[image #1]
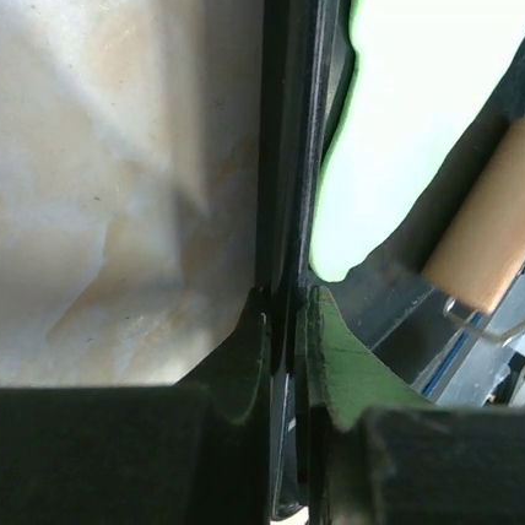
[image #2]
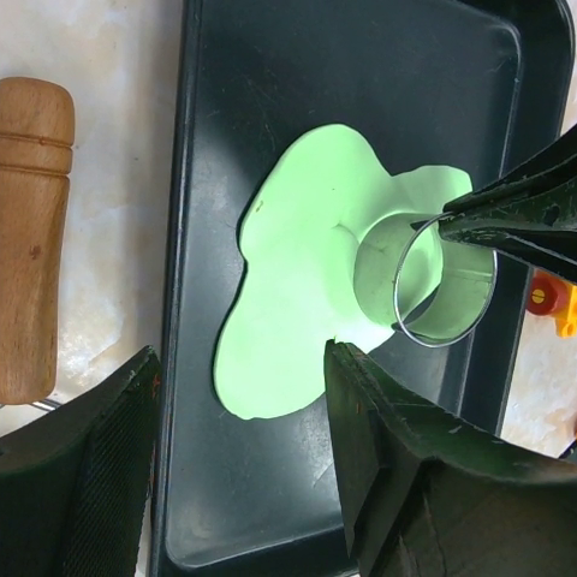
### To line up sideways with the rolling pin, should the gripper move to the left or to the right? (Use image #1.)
right

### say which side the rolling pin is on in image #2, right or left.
left

